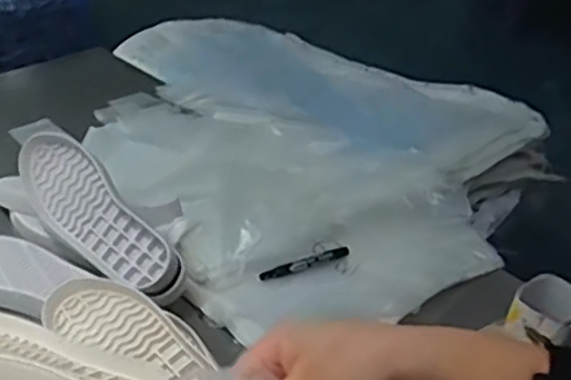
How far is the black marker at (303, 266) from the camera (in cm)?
81.9
